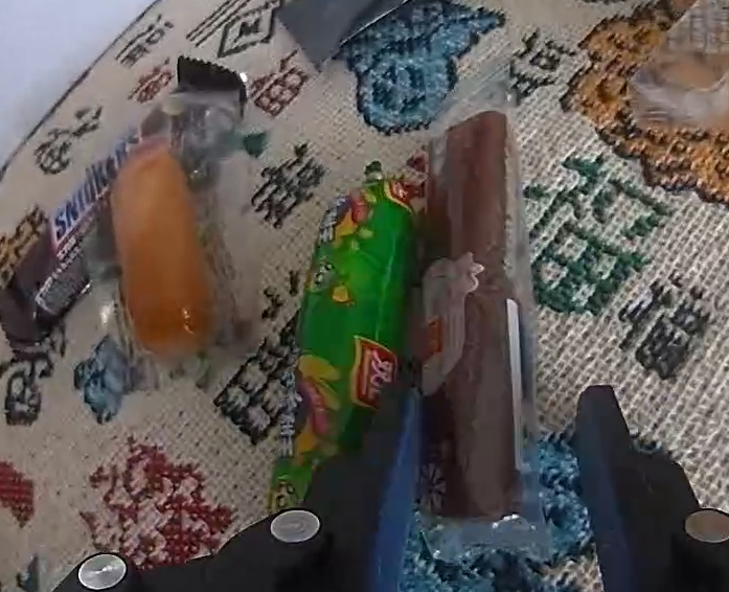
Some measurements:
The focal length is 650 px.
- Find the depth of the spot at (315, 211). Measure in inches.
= 6.8
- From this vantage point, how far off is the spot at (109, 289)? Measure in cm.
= 18.9
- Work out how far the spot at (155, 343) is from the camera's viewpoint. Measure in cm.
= 16.0
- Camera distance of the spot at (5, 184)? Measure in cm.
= 24.0
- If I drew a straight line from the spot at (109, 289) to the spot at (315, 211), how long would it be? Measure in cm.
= 7.1
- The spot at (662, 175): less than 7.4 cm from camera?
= Nope.
